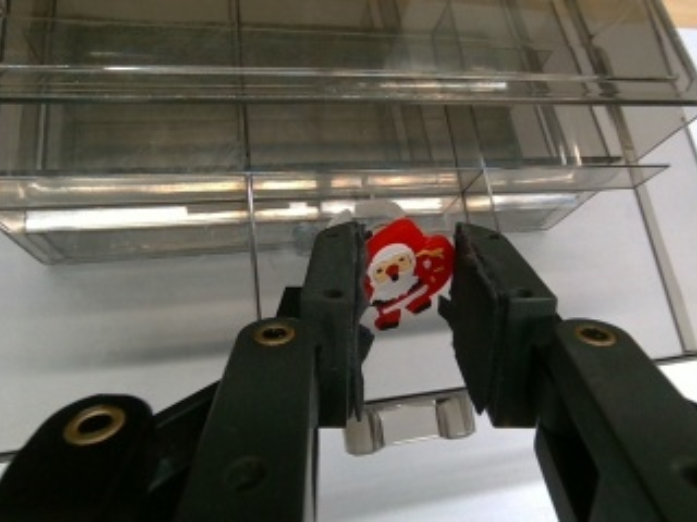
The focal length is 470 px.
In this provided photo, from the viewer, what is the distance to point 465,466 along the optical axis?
0.197 metres

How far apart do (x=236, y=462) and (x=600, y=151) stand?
185 mm

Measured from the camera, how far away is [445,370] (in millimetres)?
210

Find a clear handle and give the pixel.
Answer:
(408, 427)

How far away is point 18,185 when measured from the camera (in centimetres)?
12.9

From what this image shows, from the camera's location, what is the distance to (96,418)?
6.3 cm

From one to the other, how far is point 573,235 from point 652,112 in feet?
0.315

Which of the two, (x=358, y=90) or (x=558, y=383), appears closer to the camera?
(x=558, y=383)

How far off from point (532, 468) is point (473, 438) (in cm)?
3.0

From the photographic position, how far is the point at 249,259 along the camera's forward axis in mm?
212

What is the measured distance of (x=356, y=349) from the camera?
8.8 centimetres

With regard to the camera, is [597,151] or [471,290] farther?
[597,151]

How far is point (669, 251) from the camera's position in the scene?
0.158 meters

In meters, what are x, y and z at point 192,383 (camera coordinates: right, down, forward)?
(-0.061, 0.049, 0.191)

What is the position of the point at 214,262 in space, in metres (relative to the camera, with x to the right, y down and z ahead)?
(-0.058, 0.000, 0.209)

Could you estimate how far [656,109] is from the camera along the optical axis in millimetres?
157

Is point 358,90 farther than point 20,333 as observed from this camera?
No

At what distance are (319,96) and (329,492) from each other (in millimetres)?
147
